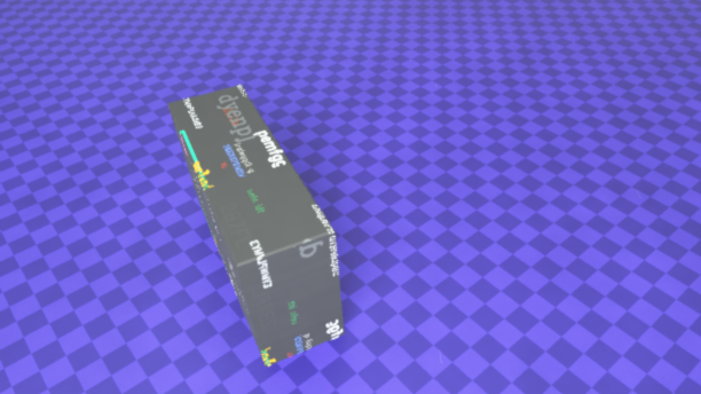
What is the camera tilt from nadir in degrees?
48 degrees.
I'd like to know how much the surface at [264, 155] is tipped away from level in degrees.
0 degrees.
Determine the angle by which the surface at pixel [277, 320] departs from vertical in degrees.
0 degrees.
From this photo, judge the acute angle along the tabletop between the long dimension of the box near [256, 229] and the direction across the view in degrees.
65 degrees.
